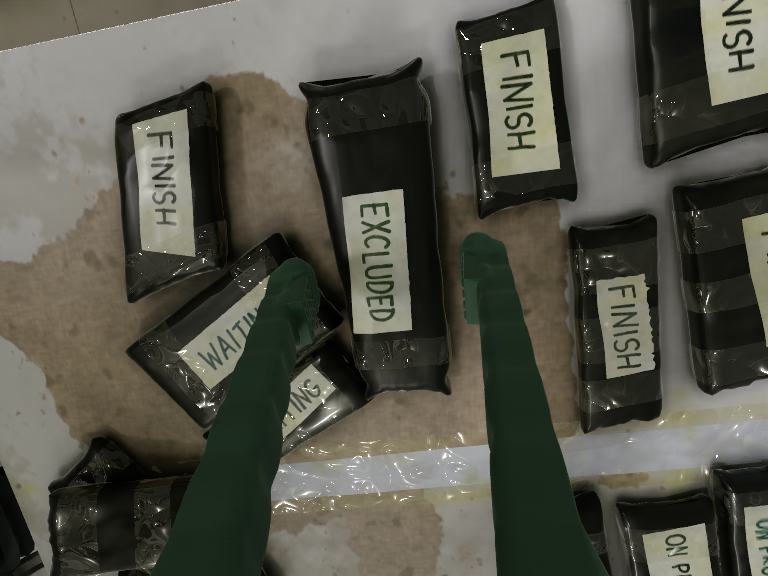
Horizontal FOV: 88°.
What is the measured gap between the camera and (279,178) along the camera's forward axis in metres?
0.215

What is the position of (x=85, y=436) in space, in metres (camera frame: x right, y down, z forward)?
(-0.197, 0.098, 0.261)

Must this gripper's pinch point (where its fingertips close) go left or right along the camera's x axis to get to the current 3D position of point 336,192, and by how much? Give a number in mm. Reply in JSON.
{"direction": "left", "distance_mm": 23}

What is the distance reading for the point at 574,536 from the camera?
0.055 meters

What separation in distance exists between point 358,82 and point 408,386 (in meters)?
0.146

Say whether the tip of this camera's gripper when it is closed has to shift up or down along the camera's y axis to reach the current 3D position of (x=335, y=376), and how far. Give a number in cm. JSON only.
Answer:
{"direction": "down", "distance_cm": 5.6}

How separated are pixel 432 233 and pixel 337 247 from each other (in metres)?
0.046

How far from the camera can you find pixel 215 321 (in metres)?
0.215

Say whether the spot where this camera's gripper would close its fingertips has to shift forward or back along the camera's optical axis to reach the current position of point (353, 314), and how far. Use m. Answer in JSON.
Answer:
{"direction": "forward", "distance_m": 0.024}

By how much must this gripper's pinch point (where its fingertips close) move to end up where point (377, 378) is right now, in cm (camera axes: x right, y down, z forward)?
(-0.5, 5.3, 3.0)

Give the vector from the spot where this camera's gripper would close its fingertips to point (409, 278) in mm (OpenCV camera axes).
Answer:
(11, 2, 17)

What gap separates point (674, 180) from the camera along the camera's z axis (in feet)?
0.663

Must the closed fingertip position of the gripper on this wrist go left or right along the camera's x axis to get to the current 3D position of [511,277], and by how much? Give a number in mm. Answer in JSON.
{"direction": "right", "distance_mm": 41}

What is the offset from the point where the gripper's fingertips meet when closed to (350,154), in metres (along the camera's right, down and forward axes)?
(-0.017, -0.054, 0.006)

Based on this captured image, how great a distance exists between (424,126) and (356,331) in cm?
10.2

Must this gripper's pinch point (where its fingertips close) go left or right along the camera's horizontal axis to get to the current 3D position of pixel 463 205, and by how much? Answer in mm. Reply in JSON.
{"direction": "right", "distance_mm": 41}

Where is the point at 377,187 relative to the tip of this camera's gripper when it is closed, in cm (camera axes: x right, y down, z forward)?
(-0.4, -4.0, 0.8)

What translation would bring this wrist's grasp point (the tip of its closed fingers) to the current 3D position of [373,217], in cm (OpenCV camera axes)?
(-0.6, -2.6, 1.0)

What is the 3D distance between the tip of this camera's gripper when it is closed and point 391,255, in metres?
0.017

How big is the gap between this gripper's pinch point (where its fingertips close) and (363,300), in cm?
2.7
